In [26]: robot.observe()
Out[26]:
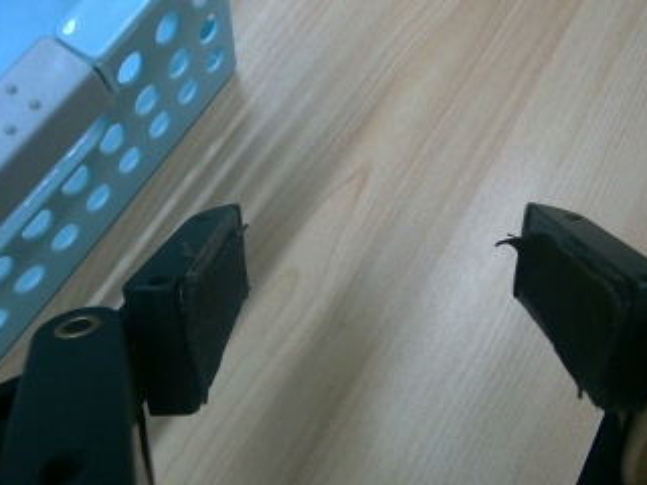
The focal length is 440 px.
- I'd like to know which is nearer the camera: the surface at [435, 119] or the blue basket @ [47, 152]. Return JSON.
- {"estimate": "blue basket @ [47, 152]"}
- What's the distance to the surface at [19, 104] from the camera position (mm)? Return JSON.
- {"estimate_mm": 81}
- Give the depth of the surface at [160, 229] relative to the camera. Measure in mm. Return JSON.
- {"estimate_mm": 160}
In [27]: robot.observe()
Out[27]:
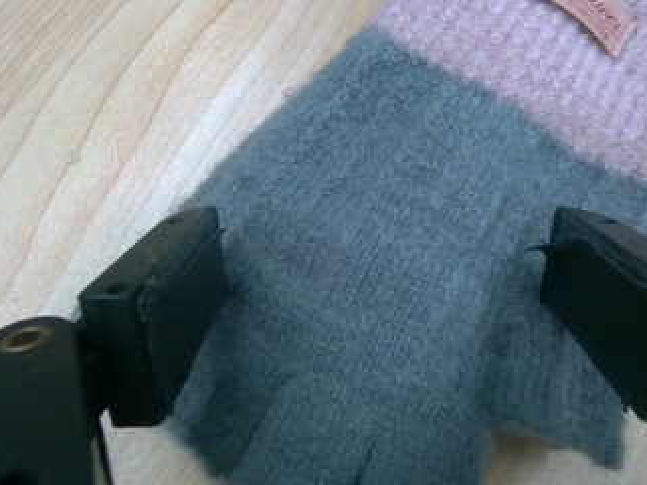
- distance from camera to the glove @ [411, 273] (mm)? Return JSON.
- {"estimate_mm": 96}
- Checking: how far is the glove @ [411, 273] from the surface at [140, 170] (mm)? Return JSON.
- {"estimate_mm": 81}
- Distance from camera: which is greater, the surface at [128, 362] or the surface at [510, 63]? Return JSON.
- {"estimate": "surface at [510, 63]"}
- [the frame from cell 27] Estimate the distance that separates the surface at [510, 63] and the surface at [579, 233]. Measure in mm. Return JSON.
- {"estimate_mm": 58}
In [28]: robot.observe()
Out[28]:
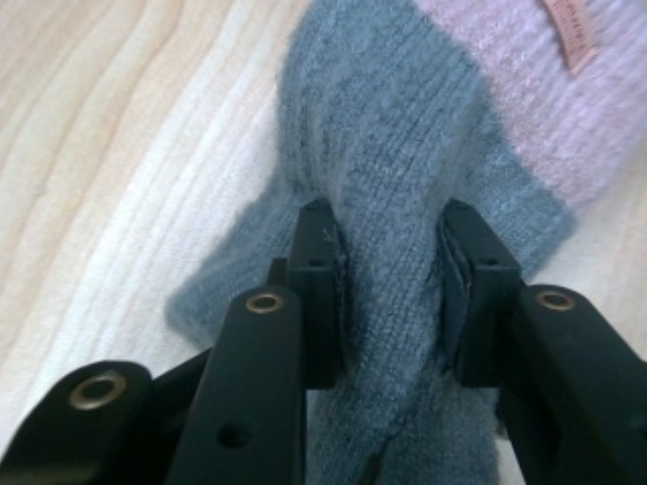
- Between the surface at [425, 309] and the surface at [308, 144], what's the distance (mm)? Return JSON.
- {"estimate_mm": 49}
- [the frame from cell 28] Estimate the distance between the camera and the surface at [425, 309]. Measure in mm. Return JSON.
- {"estimate_mm": 90}
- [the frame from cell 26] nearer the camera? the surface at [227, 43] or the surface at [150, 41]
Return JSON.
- {"estimate": "surface at [150, 41]"}
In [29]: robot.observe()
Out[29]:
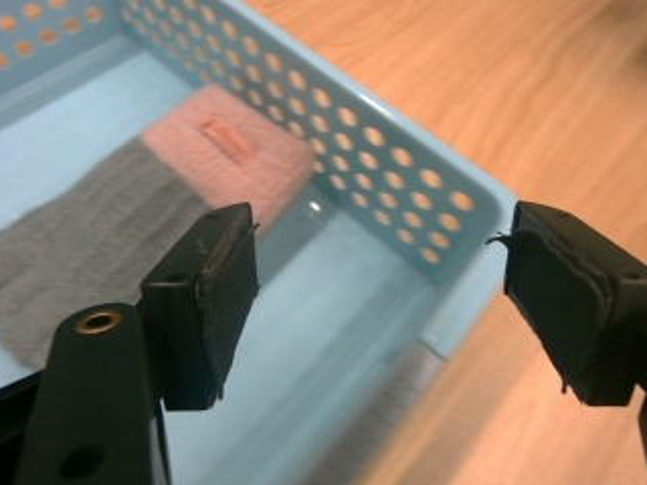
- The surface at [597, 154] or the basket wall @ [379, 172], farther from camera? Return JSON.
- {"estimate": "surface at [597, 154]"}
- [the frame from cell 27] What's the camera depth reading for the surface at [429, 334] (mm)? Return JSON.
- {"estimate_mm": 92}
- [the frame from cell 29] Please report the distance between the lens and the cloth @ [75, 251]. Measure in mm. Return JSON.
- {"estimate_mm": 218}
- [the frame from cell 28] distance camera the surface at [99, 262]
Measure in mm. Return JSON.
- {"estimate_mm": 133}
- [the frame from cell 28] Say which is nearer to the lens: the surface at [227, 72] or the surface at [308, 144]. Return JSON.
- {"estimate": "surface at [308, 144]"}
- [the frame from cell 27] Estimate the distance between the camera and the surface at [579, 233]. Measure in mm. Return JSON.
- {"estimate_mm": 82}
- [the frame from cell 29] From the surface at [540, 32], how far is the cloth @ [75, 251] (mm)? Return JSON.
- {"estimate_mm": 349}
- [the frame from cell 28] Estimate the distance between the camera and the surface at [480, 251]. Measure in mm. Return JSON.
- {"estimate_mm": 80}
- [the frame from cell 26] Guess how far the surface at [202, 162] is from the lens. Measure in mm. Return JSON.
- {"estimate_mm": 167}
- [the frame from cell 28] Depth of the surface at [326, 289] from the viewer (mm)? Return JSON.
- {"estimate_mm": 81}
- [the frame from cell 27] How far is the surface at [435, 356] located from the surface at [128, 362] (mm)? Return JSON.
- {"estimate_mm": 58}
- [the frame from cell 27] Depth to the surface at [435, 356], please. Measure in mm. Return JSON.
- {"estimate_mm": 91}
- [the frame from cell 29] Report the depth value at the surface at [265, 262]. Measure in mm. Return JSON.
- {"estimate_mm": 230}
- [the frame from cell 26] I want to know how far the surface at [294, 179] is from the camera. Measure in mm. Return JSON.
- {"estimate_mm": 167}
